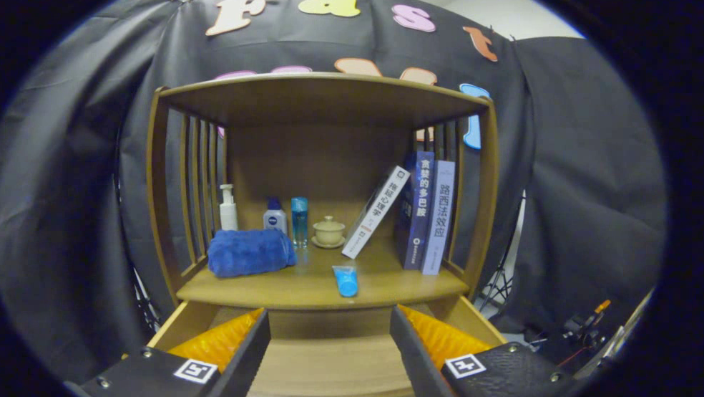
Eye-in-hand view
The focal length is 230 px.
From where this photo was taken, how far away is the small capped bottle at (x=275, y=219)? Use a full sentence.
Relative to the camera, the small capped bottle at (x=275, y=219) sits at a depth of 55.9 centimeters.
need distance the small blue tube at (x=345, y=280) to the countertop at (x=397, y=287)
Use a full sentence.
The segment joining the small blue tube at (x=345, y=280) and the countertop at (x=397, y=287) has a length of 10.6 centimeters.
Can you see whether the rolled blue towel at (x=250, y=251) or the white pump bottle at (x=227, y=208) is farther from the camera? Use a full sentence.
Checking the rolled blue towel at (x=250, y=251) against the white pump bottle at (x=227, y=208), the farther from the camera turns out to be the white pump bottle.
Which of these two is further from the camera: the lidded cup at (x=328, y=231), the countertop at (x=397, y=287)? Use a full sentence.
Of the lidded cup at (x=328, y=231) and the countertop at (x=397, y=287), the more remote from the camera is the lidded cup.
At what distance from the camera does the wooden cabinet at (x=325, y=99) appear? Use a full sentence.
The wooden cabinet at (x=325, y=99) lies at roughly 38.5 centimeters from the camera.
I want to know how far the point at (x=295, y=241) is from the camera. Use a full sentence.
By my estimate, the point at (x=295, y=241) is 56.0 centimeters from the camera.
